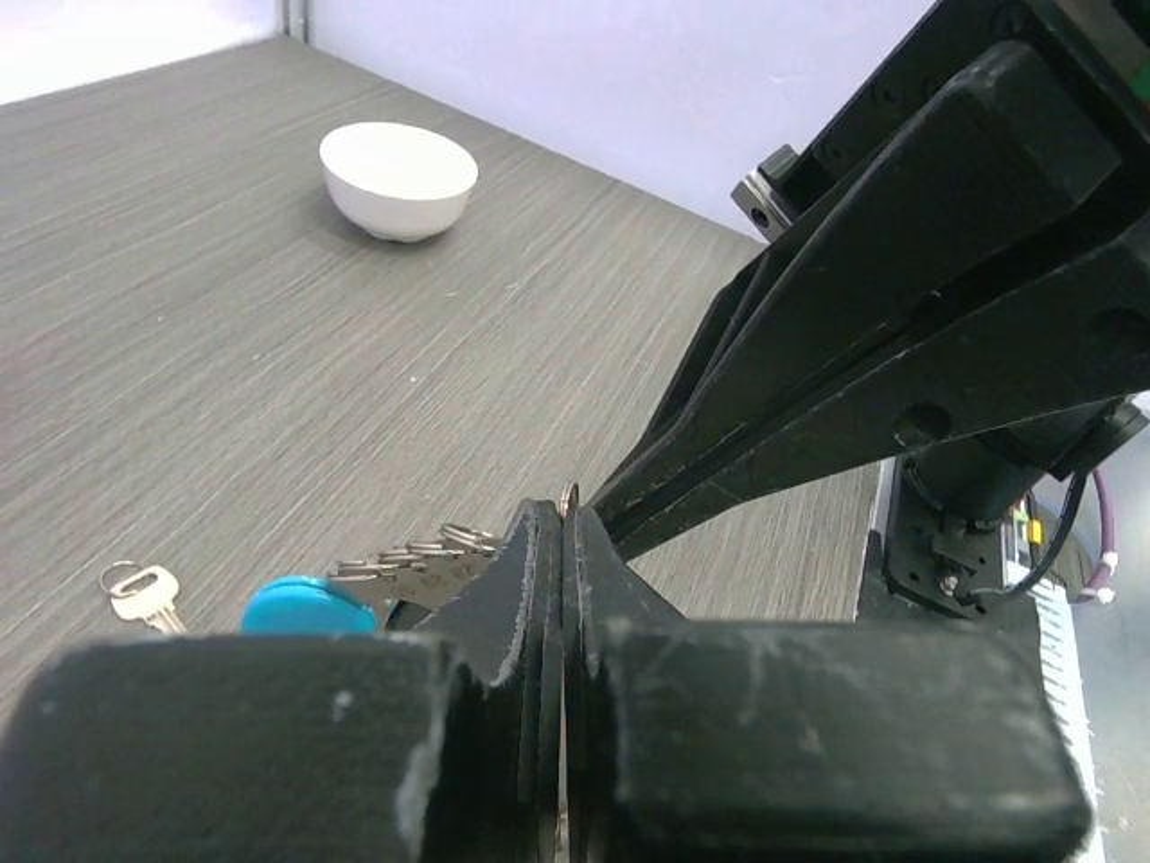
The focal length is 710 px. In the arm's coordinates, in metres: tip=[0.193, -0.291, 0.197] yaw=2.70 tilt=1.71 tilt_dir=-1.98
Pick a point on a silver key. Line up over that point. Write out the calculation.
Silver key: at (146, 594)
Where the gripper would land: (467, 823)
Gap right in the picture: about -0.146 m
Gap up in the picture: about 0.078 m
Picture right, in the arm's axes = (cos(yaw), sin(yaw)) = (cos(2.70), sin(2.70)) = (-0.904, 0.427)
Picture up, in the arm's axes = (-sin(yaw), cos(yaw)) = (-0.427, -0.904)
Move = gap right * picture right + gap up * picture up = -0.146 * (-0.904, 0.427) + 0.078 * (-0.427, -0.904) = (0.099, -0.133) m
New position = tip + move = (0.193, -0.291) + (0.099, -0.133) = (0.292, -0.424) m
Distance to move = sqrt(0.099^2 + (-0.133)^2) = 0.166 m
Already lined up (within 0.02 m)? 0.166 >= 0.02, so no
